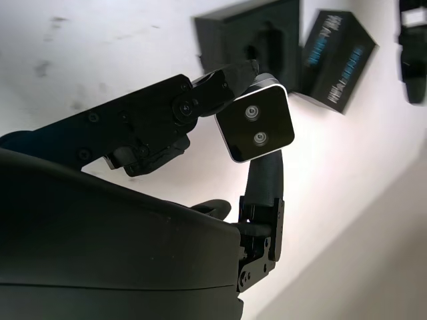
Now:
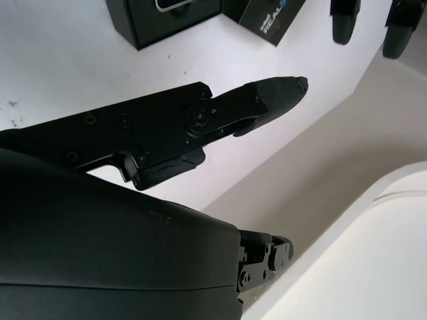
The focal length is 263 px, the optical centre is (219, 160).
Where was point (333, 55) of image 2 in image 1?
[393, 119]
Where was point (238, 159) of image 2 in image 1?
[312, 233]
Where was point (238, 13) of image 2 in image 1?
[309, 88]
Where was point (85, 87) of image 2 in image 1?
[184, 163]
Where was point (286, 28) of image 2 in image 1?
[349, 96]
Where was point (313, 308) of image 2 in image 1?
out of view
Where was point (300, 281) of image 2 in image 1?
out of view
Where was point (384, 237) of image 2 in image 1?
out of view
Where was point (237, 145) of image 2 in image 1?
[309, 217]
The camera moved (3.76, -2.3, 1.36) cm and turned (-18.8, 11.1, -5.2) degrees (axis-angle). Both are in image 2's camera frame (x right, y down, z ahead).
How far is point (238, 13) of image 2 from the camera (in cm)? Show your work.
In image 1: (309, 88)
Lens distortion: small
With the camera's turn undone = (309, 88) rotated by (18.8, -11.1, 5.2) degrees = (275, -3)
Shift in x = 275 − 238 = 37 px
Pixels from centre = 275 − 219 = 56 px
Depth = (focal length × move right − pixels from centre × move ahead) ÷ shift = (263 × 3.76 − 56 × 1.36) ÷ 37 = (988.88 − 76.16) ÷ 37 = 912.72 ÷ 37 = 24.7 cm
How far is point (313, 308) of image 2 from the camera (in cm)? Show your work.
In image 1: out of view, so can't triangulate
Depth by eye ≈ 67.1 cm
